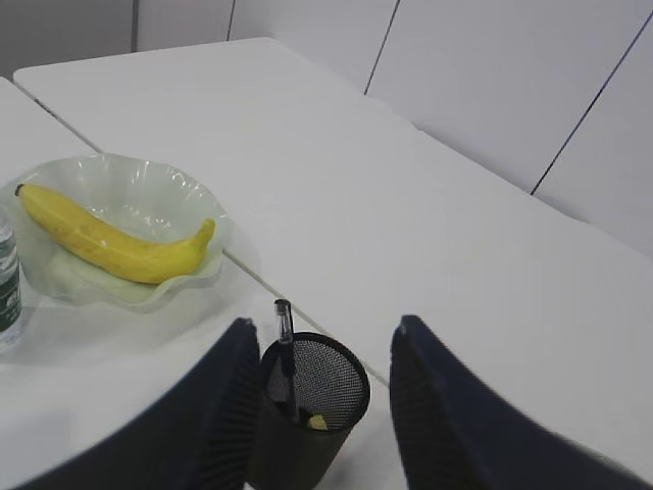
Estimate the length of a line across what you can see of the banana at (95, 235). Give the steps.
True size ≈ 16.3 cm
Edges: (38, 224), (203, 256)
Size in pixels = √((203 - 38)² + (256 - 224)²) = 168 px
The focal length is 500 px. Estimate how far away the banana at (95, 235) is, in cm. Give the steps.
Distance from the camera = focal length · true size / size in pixels = 500 · 16.3 / 168 = 48.5 cm
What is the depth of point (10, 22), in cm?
124.8
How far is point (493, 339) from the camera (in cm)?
60.4
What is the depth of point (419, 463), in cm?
9.4
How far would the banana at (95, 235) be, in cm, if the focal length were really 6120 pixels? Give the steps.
Distance from the camera = focal length · true size / size in pixels = 6120 · 16.3 / 168 = 593.8 cm
